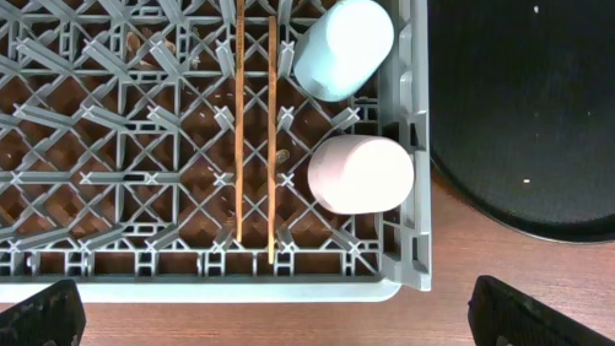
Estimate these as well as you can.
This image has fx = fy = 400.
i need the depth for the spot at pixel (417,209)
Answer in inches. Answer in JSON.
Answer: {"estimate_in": 12.9}
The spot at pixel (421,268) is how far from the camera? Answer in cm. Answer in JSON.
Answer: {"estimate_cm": 32.9}
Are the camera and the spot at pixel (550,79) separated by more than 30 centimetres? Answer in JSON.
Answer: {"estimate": true}
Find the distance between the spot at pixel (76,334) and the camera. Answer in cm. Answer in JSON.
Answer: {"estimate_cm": 9.2}
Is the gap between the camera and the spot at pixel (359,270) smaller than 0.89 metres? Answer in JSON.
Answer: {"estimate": true}
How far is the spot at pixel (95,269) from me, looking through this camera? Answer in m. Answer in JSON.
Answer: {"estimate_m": 0.378}
